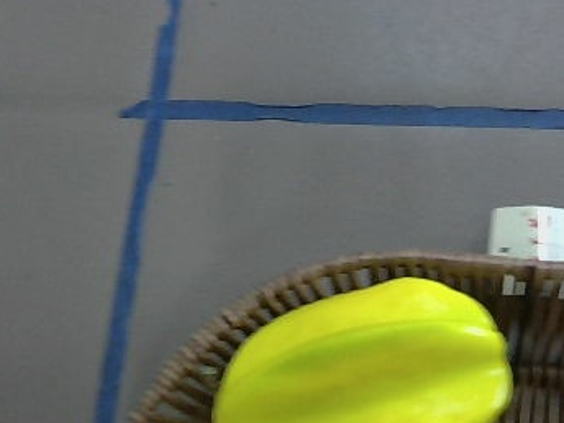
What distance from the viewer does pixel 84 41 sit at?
382mm

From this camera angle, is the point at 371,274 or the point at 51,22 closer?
the point at 371,274

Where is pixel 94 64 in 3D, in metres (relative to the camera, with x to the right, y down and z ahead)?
(-0.092, -0.072, 0.377)

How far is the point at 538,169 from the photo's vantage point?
0.333 metres

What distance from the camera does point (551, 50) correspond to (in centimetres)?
34.8

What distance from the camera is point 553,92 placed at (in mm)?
342

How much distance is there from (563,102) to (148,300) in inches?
8.14

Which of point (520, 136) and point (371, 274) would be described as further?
point (520, 136)

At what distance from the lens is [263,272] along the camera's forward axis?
336 mm

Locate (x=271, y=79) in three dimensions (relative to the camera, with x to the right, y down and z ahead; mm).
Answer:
(-5, -63, 363)

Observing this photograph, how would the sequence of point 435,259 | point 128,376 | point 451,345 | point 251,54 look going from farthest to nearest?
point 251,54
point 128,376
point 435,259
point 451,345

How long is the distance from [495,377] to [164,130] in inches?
7.64

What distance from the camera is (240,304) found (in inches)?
11.34

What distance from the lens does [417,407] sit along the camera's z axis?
24.3cm

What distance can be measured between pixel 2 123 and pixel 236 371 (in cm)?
18.8

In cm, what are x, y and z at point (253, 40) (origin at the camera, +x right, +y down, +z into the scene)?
(-1.4, -8.3, 37.0)

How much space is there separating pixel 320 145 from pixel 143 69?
9.6 cm

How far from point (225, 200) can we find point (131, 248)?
4.8cm

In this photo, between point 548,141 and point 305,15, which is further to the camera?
point 305,15

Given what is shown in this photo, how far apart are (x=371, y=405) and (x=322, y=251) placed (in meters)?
0.103

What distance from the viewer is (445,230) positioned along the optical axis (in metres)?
0.330

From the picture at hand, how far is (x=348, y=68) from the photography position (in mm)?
359

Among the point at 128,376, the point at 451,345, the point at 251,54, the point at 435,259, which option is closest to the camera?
the point at 451,345
